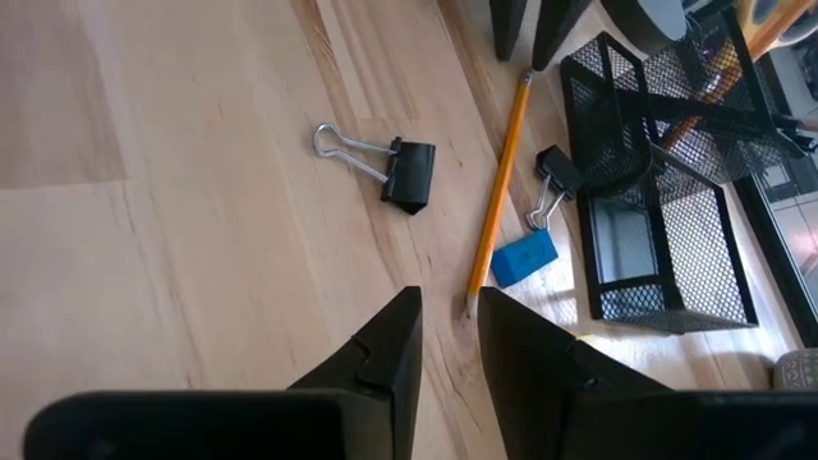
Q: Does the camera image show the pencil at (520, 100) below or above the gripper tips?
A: above
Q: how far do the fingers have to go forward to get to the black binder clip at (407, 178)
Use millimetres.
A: 90
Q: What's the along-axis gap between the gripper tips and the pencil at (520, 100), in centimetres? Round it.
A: 19
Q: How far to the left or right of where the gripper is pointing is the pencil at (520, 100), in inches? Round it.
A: right 2
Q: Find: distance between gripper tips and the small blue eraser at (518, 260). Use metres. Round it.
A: 0.12
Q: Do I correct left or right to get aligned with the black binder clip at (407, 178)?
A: left
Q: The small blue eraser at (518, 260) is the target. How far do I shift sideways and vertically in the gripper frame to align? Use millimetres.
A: right 42 and down 36
